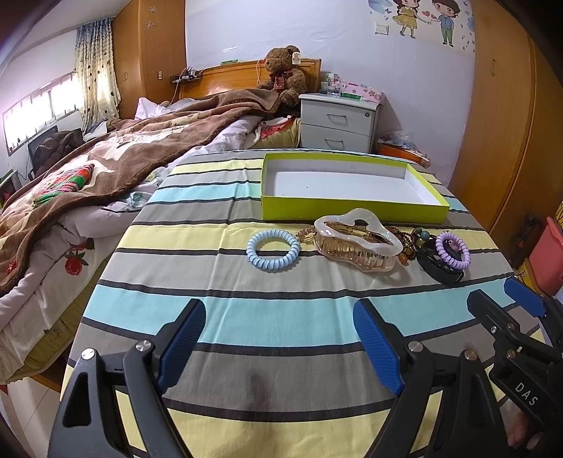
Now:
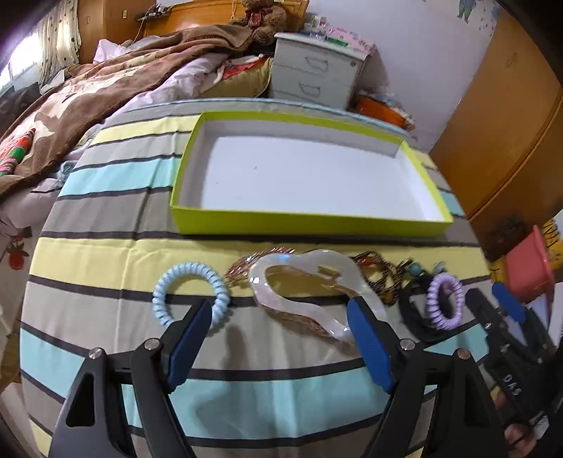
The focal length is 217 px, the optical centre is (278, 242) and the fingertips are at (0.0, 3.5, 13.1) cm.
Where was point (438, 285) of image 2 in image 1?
[443, 238]
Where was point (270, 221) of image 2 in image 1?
[323, 207]
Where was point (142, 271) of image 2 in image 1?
[236, 238]
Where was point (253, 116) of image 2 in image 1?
[301, 157]
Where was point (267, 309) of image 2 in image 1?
[326, 254]
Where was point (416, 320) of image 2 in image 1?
[432, 262]
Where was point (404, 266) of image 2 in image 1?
[416, 233]
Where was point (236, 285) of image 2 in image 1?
[304, 242]
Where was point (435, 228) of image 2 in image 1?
[437, 213]
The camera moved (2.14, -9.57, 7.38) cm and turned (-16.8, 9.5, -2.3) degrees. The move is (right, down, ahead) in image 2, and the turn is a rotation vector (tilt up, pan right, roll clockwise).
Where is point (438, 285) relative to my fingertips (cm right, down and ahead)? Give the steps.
In image 1: (443, 238)
Lens distortion: too large to triangulate
Estimated depth ~ 14.6 cm
Right of the camera ~ 13.7 cm
Down from the camera ~ 3.7 cm
Offset = (right, down, depth) - fingertips = (13.7, 3.7, 14.6) - (0.0, 3.5, 13.1) = (13.7, 0.2, 1.5) cm
Would the fingertips close on that exact spot? no
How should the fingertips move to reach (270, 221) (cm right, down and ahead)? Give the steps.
In image 1: (323, 207)
Lens distortion: small
Corrected for the turn = (323, 207) rotated by (16.8, -9.5, 2.3) degrees = (291, 139)
Disparity in y = 139 - 221 = -82 px
Pixels from centre = 139 - 242 = -103 px
Depth = (focal length * move down - pixels from centre * move ahead) / disparity = (217 * (-9.57) - (-103) * 7.38) / (-82) = (-2076.69 - (-760.14)) / (-82) = -1316.55 / (-82) = 16.1 cm
Right of the camera = (x - centre x) * depth / focal length = (270 - 278) * 16.1 / 217 = -0.6 cm
Down from the camera = (y - centre y) * depth / focal length = (221 - 242) * 16.1 / 217 = -1.6 cm
Offset = (right, down, depth) - fingertips = (-0.6, -1.6, 16.1) - (0.0, 3.5, 13.1) = (-0.6, -5.1, 3.0) cm
Would the fingertips close on that exact spot? no
